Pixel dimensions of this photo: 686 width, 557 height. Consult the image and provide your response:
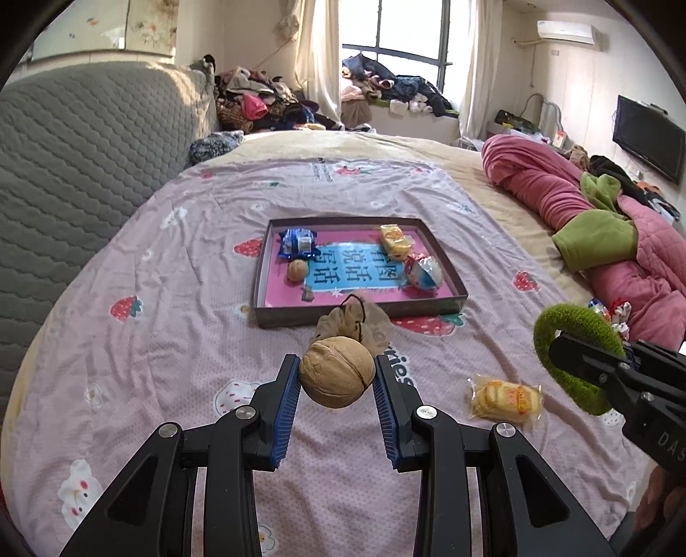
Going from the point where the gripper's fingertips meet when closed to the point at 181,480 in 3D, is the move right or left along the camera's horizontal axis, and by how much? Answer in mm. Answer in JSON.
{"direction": "left", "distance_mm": 46}

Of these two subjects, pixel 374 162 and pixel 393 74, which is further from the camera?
pixel 393 74

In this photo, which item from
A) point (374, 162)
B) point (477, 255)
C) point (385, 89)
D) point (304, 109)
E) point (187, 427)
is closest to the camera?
point (187, 427)

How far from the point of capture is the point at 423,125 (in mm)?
2418

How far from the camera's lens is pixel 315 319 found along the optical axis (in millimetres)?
344

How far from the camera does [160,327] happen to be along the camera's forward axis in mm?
309

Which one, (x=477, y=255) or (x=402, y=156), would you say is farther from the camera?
(x=402, y=156)

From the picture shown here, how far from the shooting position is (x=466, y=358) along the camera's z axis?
0.305m

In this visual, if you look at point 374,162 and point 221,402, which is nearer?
point 221,402

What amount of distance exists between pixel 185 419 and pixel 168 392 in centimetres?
4.3

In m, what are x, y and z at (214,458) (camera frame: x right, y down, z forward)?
(-0.035, 0.046, 0.057)

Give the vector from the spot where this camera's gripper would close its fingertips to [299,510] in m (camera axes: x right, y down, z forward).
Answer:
(-0.034, 0.156, 0.042)

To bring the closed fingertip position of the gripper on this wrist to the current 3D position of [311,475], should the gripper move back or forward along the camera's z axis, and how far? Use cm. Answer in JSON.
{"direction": "forward", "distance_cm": 7.0}

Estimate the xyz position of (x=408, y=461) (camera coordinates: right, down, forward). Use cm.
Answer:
(2.1, 5.0, 6.5)

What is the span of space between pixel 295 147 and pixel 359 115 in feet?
5.529

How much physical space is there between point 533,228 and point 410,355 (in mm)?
669

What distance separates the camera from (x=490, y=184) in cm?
89.3

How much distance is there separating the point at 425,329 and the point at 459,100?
321.6 cm

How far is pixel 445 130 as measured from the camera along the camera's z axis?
244.6 centimetres

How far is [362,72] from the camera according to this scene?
6.889ft

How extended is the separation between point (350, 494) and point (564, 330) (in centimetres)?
21.1

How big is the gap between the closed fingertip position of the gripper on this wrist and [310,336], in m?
0.209

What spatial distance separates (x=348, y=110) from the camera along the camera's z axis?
2.186 meters

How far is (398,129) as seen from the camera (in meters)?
2.442

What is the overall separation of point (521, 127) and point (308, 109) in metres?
2.450

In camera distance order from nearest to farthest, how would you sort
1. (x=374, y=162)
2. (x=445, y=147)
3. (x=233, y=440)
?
(x=233, y=440), (x=374, y=162), (x=445, y=147)

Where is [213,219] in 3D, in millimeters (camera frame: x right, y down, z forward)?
(-282, -166, 531)
